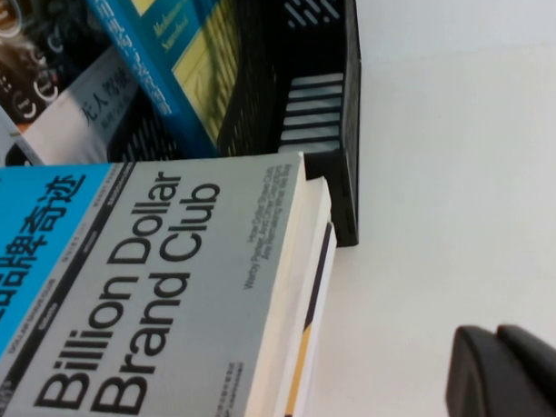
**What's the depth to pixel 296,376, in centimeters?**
26.4 centimeters

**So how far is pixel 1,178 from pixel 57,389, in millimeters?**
185 millimeters

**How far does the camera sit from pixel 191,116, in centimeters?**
43.4 centimeters

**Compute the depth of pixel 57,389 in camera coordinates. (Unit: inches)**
9.5 inches

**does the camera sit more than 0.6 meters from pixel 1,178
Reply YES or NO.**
NO

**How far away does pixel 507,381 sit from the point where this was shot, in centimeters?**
9.0 centimeters

